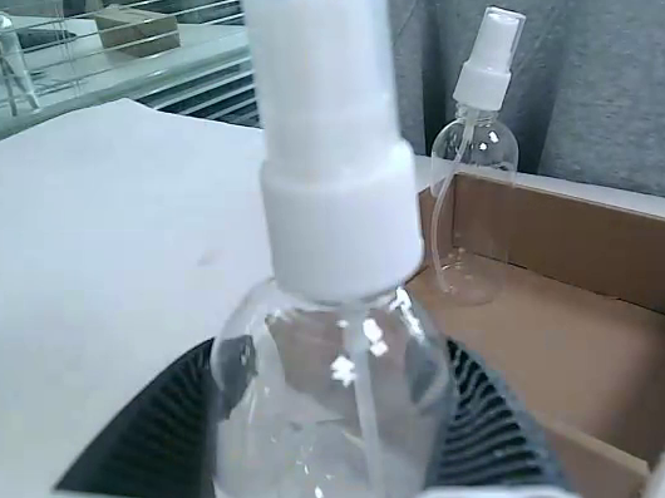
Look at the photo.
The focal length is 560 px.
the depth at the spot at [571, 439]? 0.180 m
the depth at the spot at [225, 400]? 0.106 m
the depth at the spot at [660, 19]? 0.379 m
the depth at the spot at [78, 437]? 0.274 m
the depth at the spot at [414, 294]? 0.346 m
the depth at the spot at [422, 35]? 0.550 m
